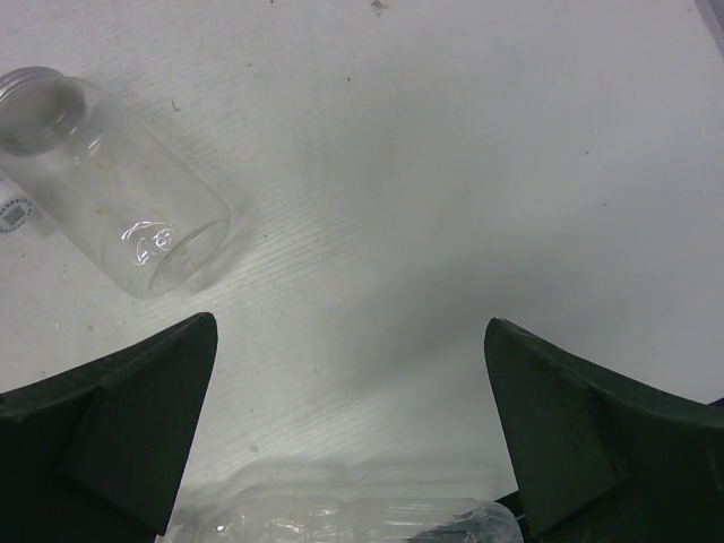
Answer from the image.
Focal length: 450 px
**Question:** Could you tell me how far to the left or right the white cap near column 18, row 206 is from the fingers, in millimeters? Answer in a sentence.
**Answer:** The horizontal offset in the image from the tool tip to the white cap near column 18, row 206 is 194 millimeters left.

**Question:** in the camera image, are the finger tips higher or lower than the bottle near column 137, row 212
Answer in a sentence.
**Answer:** The finger tips are lower in the camera image.

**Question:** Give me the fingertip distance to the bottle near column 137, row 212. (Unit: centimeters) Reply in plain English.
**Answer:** Straight-line range from the fingertips to the bottle near column 137, row 212: 17.1 centimeters.

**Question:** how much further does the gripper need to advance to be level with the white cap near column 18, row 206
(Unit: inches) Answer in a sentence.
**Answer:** Moving straight along its axis, the tool tip reaches the level of the white cap near column 18, row 206 after 4.3 inches.

